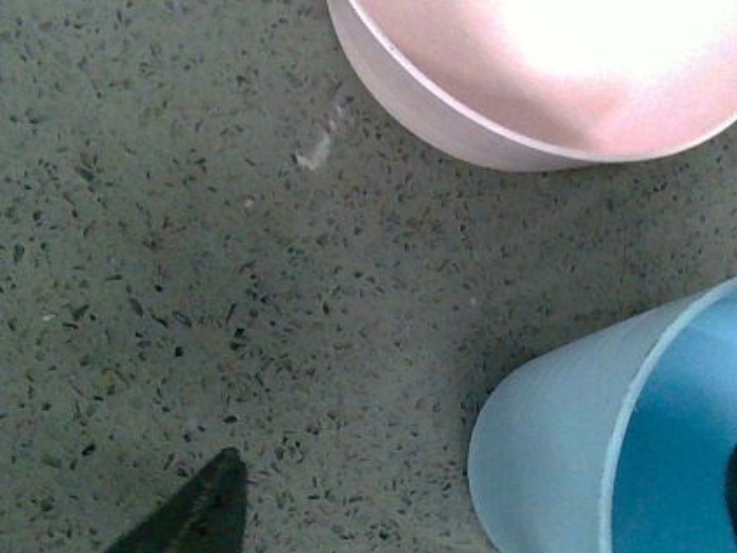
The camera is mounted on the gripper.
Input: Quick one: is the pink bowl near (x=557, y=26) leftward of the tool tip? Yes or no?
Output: no
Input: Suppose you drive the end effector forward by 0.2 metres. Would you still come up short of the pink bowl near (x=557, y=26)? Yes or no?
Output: no
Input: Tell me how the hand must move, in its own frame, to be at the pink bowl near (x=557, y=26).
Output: right: 0.028 metres, up: 0.041 metres, forward: 0.133 metres
